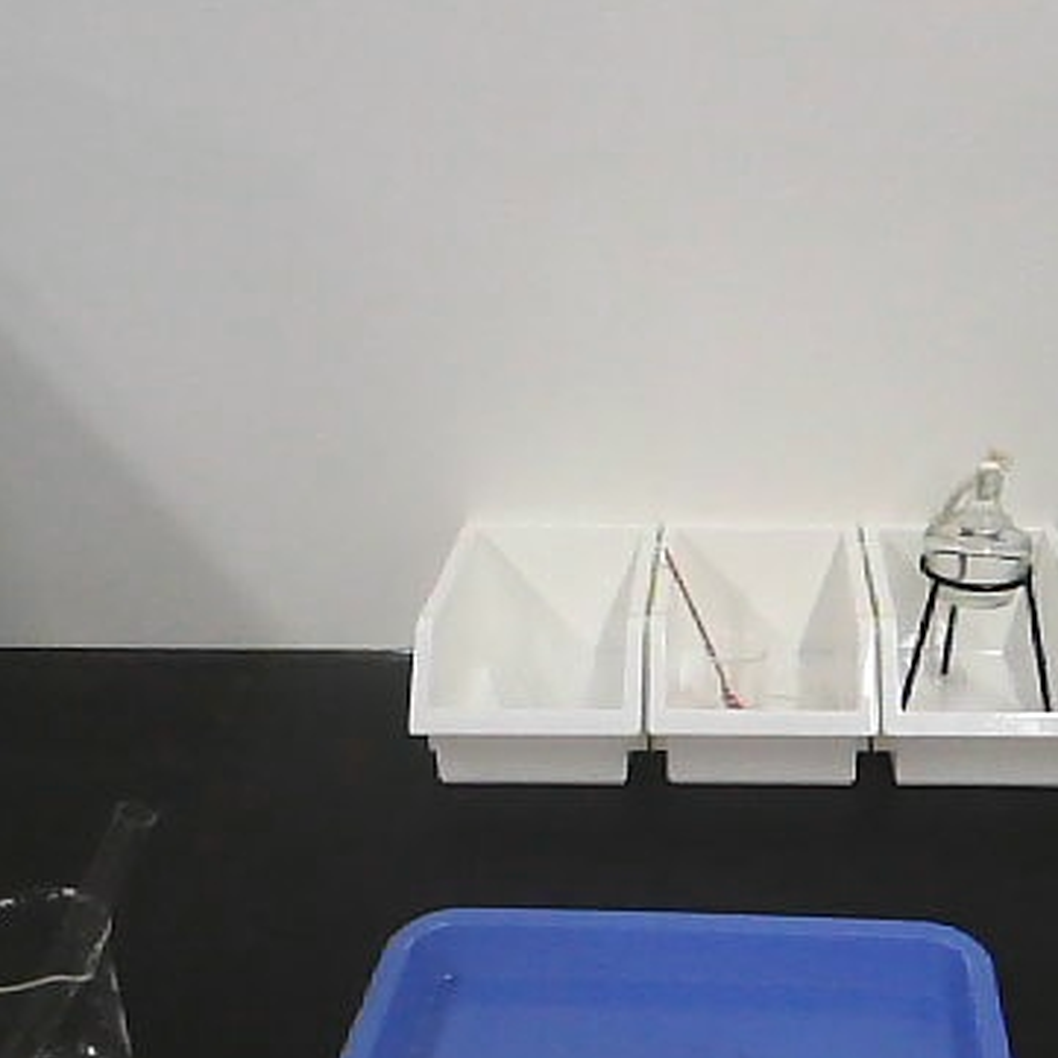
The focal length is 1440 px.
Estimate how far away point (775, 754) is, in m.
0.98
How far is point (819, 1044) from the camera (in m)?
0.77
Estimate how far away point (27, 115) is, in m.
1.02
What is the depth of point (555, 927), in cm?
81.2
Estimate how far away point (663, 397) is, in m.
1.10
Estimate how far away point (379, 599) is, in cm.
116.6
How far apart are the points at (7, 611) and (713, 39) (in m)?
0.73
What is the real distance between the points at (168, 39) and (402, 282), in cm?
22.3
